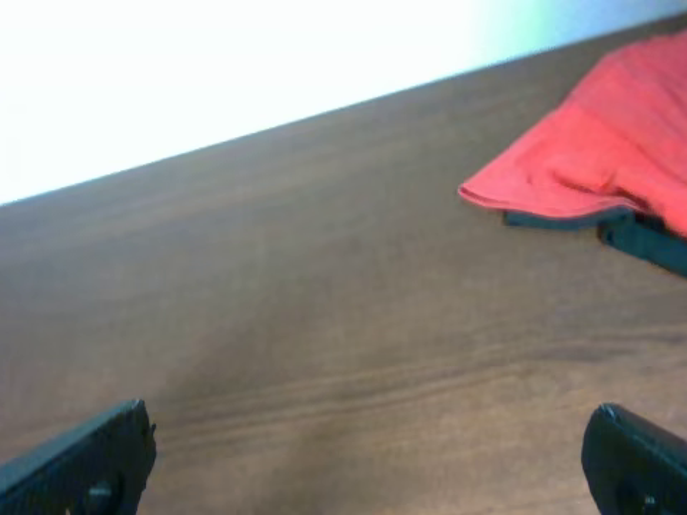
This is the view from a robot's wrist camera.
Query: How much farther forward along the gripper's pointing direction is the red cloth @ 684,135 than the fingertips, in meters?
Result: Approximately 0.338 meters
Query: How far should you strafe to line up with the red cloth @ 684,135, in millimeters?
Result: Right 273 millimeters
